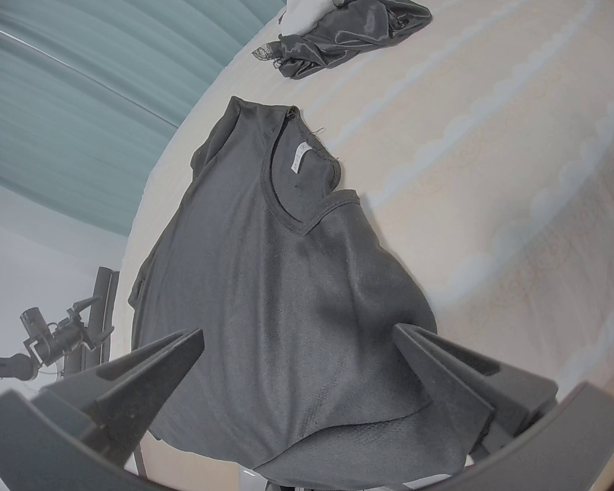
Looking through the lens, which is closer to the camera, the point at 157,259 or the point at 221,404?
the point at 221,404

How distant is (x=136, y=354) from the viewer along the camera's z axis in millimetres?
54

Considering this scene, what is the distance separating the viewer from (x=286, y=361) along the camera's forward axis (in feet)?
0.47

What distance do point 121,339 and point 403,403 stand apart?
0.85 m

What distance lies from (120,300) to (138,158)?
4.430 ft

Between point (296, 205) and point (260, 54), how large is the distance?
0.962 feet

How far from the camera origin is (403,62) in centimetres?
15.2

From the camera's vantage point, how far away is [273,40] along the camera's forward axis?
45.2cm

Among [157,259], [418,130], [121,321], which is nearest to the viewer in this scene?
[418,130]

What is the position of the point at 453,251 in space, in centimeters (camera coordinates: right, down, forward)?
(8.1, 0.5, 10.2)

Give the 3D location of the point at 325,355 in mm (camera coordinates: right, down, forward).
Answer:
(13, 71, 127)

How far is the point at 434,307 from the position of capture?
101mm

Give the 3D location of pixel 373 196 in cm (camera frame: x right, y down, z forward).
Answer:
(4.8, -3.5, 14.4)

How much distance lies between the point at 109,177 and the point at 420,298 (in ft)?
7.66

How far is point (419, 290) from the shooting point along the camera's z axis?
104 mm

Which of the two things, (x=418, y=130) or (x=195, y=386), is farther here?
(x=195, y=386)

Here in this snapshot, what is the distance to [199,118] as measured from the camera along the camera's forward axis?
675 millimetres

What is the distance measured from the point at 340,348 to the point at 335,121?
0.20m

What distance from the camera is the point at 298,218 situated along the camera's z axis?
0.561ft

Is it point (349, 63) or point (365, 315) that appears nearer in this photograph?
point (365, 315)

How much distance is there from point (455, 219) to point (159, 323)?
429 millimetres

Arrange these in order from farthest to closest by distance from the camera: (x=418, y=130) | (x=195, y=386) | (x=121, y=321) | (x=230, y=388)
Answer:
(x=121, y=321), (x=195, y=386), (x=230, y=388), (x=418, y=130)

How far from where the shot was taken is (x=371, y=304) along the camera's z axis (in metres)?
0.11
